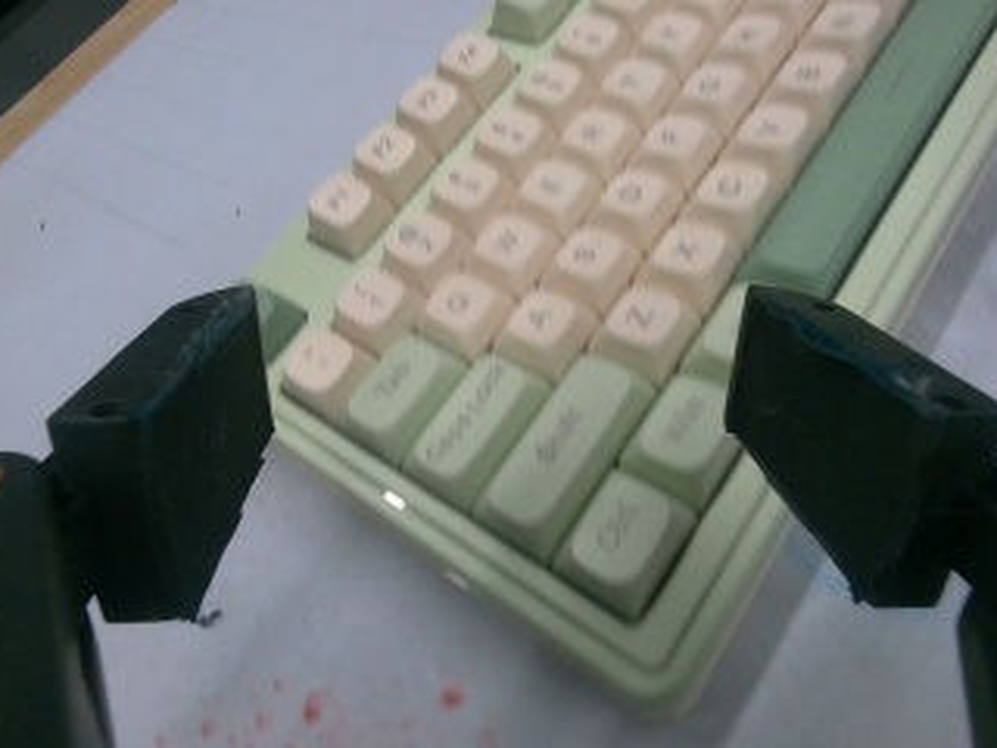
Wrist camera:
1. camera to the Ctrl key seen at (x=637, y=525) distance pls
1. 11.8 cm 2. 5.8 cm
1
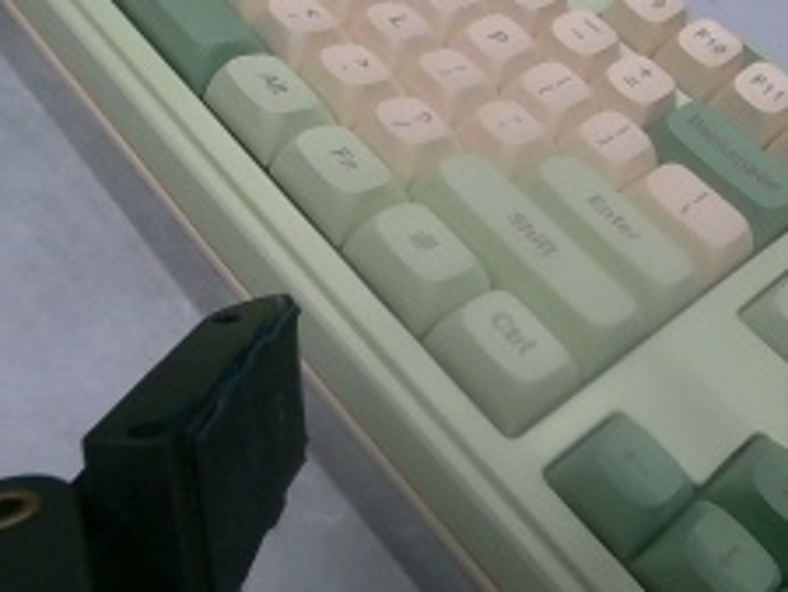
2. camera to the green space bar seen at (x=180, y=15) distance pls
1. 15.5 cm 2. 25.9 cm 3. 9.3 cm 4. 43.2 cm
1
